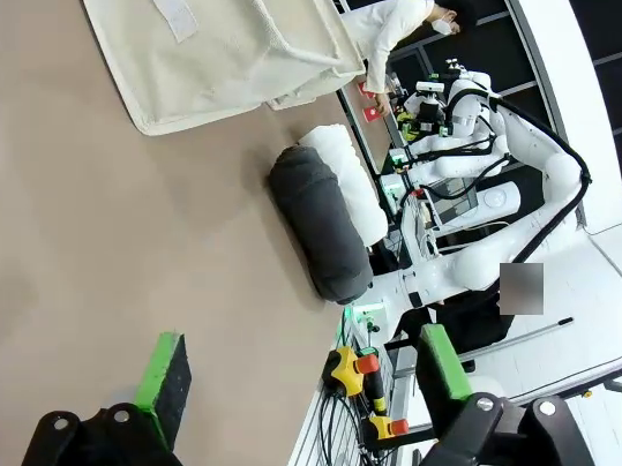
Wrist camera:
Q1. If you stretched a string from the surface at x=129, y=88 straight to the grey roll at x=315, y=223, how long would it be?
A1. approx. 10.7 inches

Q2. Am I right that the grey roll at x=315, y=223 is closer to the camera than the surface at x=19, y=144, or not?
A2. no

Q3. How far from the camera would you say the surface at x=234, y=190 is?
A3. approx. 16.6 inches

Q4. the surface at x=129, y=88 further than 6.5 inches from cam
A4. yes

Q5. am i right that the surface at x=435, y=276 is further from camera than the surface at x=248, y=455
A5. yes

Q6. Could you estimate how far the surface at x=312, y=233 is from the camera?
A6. approx. 19.9 inches

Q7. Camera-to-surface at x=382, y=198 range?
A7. approx. 79.4 inches

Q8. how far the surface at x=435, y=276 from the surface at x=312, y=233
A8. approx. 23.6 inches

